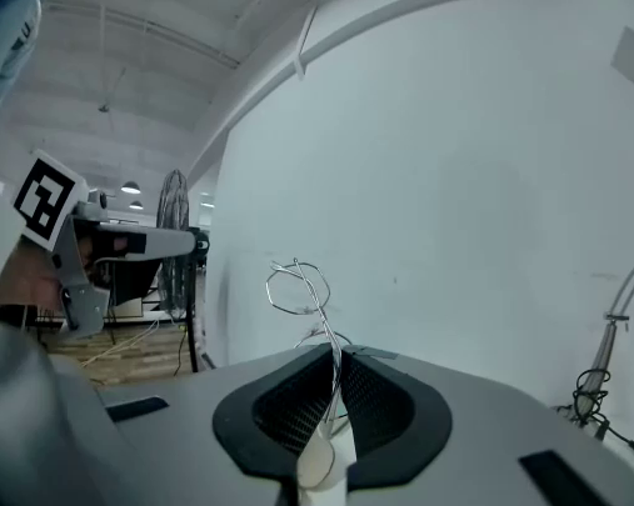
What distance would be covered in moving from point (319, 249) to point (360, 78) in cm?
65.6

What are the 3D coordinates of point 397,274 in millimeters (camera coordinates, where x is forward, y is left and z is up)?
(427, -191, -52)

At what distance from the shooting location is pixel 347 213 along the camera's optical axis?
54.3cm

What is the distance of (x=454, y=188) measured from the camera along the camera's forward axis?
13.49 inches

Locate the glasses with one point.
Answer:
(329,337)

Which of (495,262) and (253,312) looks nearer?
(495,262)

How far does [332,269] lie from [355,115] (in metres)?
0.518

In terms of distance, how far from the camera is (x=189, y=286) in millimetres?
930

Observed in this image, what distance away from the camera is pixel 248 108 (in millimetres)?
1206

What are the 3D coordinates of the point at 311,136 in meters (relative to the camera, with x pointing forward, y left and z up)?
(0.686, 0.028, 0.461)

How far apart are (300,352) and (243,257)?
3.195 feet

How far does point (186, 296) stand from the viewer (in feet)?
3.025

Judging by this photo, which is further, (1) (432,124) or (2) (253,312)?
(2) (253,312)

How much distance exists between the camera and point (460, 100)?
0.318 meters

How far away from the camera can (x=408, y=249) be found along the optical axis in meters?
0.413

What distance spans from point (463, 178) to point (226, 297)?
1.265 metres

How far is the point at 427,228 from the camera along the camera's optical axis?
384mm
